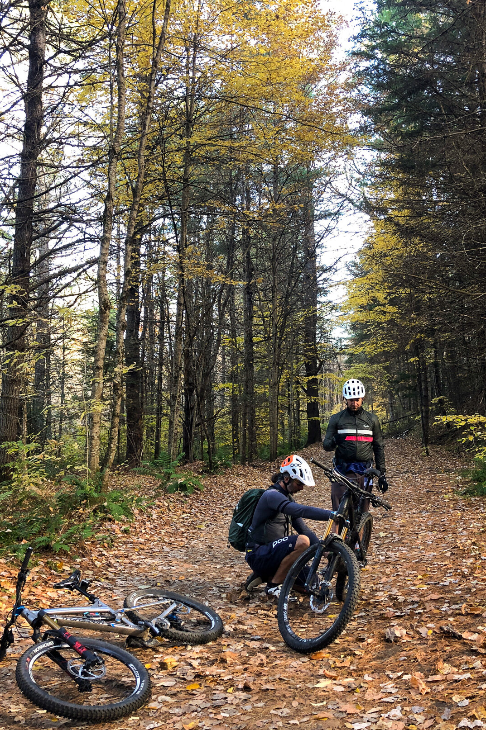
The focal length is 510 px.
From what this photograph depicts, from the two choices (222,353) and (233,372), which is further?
(222,353)

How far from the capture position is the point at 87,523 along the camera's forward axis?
8.02 metres

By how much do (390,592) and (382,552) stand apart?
2.00m

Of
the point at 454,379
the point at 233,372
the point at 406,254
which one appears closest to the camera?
the point at 406,254

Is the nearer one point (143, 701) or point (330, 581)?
point (143, 701)

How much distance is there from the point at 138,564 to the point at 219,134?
10205 mm

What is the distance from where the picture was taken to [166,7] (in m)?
9.55

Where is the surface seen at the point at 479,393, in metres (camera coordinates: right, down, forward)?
(6.64, 0.80, 14.29)

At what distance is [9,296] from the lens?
1156 cm

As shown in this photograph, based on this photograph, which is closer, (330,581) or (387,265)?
(330,581)

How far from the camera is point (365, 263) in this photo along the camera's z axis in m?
18.7

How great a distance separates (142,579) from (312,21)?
12677mm

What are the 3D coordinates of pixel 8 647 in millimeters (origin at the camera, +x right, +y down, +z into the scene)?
(-2118, 2562, 4637)

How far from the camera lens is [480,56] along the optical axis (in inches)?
398

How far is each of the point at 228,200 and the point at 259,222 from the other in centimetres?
180

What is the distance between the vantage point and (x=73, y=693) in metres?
3.75

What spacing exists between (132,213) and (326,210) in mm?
13201

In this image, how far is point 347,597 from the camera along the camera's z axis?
161 inches

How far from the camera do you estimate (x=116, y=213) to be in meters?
11.8

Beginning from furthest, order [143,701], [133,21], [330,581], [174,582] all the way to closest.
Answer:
1. [133,21]
2. [174,582]
3. [330,581]
4. [143,701]

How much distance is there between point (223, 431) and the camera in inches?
1079

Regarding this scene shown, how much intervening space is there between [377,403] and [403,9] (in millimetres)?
32352

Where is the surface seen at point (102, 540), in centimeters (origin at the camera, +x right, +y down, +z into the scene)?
(-218, 273, 795)
